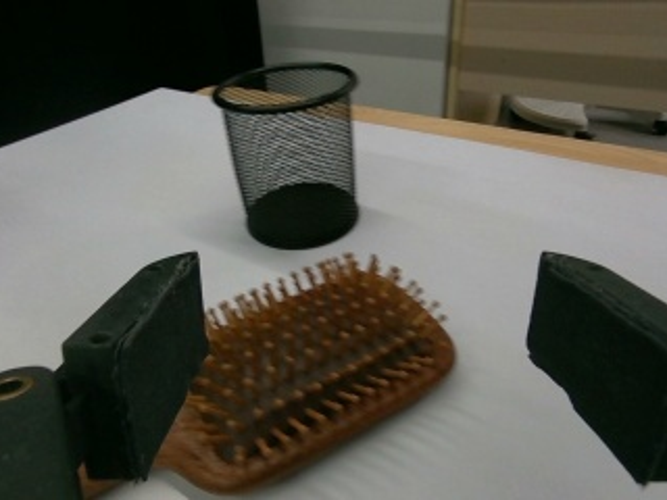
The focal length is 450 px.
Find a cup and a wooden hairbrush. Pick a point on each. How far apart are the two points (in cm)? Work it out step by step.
Cup: at (313, 161), depth ~ 27.7 cm
Wooden hairbrush: at (332, 348), depth ~ 20.0 cm
Difference in the image plane ~ 9.8 cm
Depth difference = 27.7 - 20.0 = 7.7 cm
Distance = sqrt(difference in the image plane**2 + depth difference**2) = sqrt(9.8**2 + 7.7**2) = 12.5 cm
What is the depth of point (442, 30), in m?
1.359
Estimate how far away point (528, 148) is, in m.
0.434
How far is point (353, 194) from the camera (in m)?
0.315
